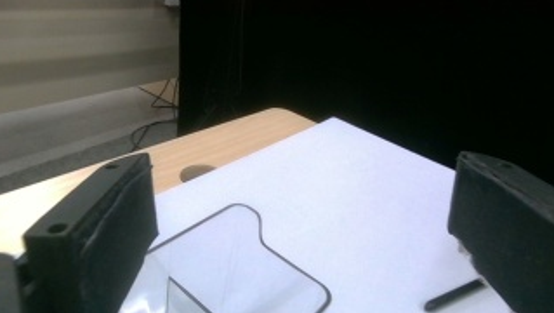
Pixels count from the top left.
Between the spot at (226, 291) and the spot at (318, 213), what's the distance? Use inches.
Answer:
6.8 inches
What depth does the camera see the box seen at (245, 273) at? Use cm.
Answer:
19.8 centimetres
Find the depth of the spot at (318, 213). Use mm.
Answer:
362 millimetres
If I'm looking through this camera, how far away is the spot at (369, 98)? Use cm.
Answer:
117.5 centimetres
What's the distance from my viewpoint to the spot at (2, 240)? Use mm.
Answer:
278 millimetres
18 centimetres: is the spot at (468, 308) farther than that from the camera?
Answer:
Yes
